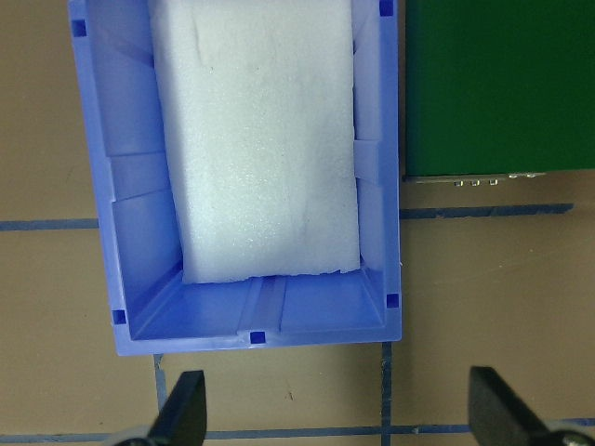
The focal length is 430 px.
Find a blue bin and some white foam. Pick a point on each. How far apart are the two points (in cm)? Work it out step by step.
Blue bin: pixel (162, 315), depth ≈ 35.2 cm
White foam: pixel (255, 73), depth ≈ 37.6 cm
Difference across the image ≈ 21.8 cm
Depth difference = 37.6 − 35.2 = 2.4 cm
Straight-line distance = √(difference across the image² + depth difference²) = √(21.8² + 2.4²) = 21.9 cm
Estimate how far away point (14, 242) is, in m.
0.437
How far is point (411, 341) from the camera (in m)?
0.459
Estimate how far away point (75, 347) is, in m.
0.461
